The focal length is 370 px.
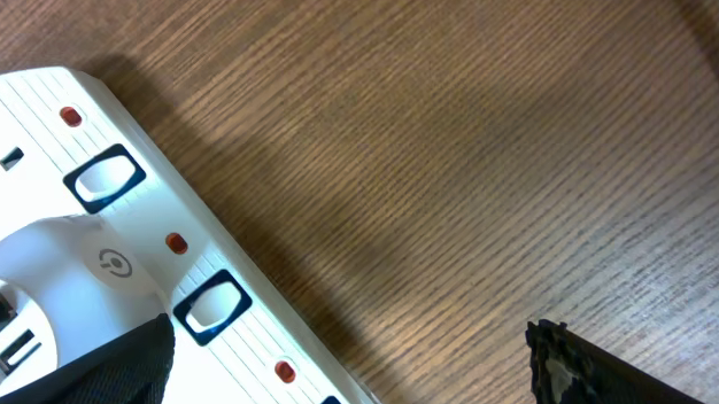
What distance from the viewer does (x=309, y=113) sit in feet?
0.455

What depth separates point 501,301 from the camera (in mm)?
138

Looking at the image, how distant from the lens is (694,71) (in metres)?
0.134

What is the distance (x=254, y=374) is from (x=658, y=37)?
182 mm

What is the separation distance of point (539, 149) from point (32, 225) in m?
0.156

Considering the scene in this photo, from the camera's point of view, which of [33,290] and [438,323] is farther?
[438,323]

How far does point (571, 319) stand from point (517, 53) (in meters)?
0.100

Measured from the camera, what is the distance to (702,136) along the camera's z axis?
0.134 m

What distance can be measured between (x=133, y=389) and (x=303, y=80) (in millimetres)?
108

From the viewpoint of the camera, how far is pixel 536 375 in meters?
0.094

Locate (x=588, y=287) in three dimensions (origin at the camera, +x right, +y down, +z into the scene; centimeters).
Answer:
(8.4, 3.1, 13.7)

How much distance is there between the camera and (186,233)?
0.397 ft

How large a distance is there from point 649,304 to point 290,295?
132 mm

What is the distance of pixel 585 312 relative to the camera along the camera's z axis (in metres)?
0.137

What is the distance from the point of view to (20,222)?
11.6 cm

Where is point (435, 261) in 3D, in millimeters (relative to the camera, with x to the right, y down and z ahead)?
(28, 22, 139)

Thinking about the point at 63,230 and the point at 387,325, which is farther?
the point at 387,325

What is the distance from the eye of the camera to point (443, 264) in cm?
13.8

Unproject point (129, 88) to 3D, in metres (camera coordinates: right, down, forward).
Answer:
(-0.088, -0.043, 0.140)

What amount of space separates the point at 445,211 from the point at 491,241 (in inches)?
0.79
